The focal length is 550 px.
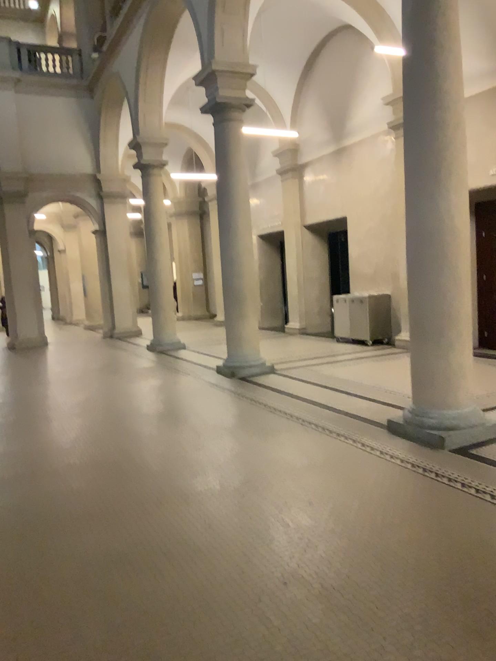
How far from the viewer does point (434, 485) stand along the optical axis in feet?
12.7

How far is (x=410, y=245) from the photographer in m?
4.83

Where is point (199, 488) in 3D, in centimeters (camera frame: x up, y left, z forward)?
(-121, 35, 404)

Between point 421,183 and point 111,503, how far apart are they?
3584 mm

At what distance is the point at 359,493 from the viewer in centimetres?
381

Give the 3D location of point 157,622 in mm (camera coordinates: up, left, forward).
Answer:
(-1372, 410, 2520)

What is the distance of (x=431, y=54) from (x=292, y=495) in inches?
148

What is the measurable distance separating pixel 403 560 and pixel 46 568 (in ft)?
6.41

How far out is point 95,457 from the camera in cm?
483

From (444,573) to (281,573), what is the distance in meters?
0.82

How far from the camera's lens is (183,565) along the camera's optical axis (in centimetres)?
299

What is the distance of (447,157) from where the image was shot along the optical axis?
4.70 m

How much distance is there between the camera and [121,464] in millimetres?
4609

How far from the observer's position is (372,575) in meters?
2.79

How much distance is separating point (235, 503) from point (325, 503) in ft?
2.00

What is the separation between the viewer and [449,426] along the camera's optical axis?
4.73 metres

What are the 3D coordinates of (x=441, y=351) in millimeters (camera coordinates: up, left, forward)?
(-246, -1716, 4840)
